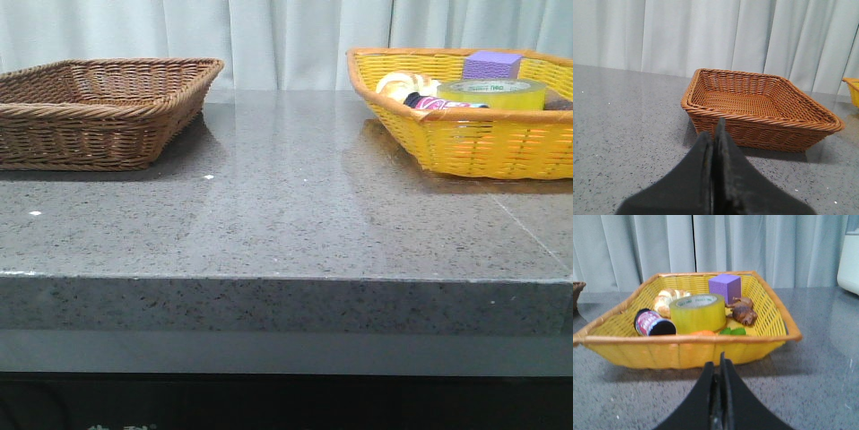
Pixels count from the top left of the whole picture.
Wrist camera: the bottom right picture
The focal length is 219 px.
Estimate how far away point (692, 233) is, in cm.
71.2
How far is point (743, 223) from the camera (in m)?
0.677
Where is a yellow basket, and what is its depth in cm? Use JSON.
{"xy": [684, 351], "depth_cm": 27.9}
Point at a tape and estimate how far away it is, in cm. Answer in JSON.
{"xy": [697, 311], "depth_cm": 39.2}
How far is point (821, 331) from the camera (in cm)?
42.0
